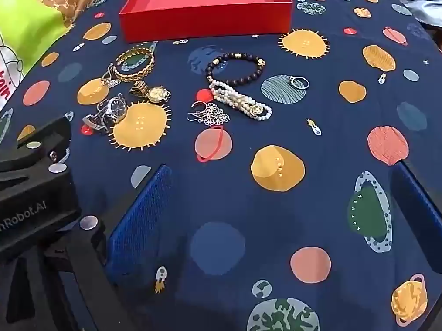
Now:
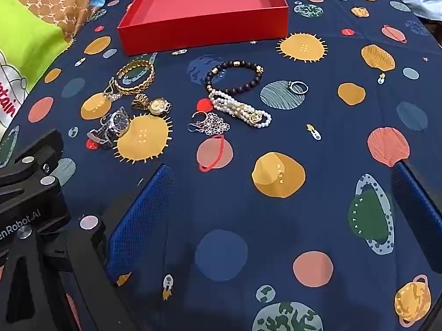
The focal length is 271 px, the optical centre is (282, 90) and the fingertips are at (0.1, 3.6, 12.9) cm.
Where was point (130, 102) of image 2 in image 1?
[128, 89]
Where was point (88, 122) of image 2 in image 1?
[84, 108]
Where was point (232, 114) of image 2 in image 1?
[232, 105]
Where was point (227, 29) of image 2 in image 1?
[229, 21]
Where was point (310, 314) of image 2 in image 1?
[306, 311]
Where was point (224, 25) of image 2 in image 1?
[227, 17]
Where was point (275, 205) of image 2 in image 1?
[274, 199]
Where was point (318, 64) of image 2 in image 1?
[320, 61]
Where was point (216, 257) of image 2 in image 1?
[212, 251]
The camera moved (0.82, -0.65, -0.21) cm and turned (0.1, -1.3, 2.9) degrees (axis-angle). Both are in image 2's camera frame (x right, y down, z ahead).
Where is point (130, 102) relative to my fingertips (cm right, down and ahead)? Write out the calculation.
Match in image 1: (128, 89)
Lens distortion: too large to triangulate
Depth ≈ 28.5 cm
Right of the camera ≈ -18.1 cm
Down from the camera ≈ 1.4 cm
Offset = (right, down, depth) - fingertips = (-18.1, 1.4, 28.5) - (0.1, 3.6, 12.9) = (-18.2, -2.2, 15.6) cm
Between the fingers? no
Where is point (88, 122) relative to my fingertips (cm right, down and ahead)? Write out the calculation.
Match in image 1: (84, 108)
Lens distortion: too large to triangulate
Depth ≈ 25.5 cm
Right of the camera ≈ -22.6 cm
Down from the camera ≈ 3.8 cm
Offset = (right, down, depth) - fingertips = (-22.6, 3.8, 25.5) - (0.1, 3.6, 12.9) = (-22.7, 0.2, 12.6) cm
Between the fingers? no
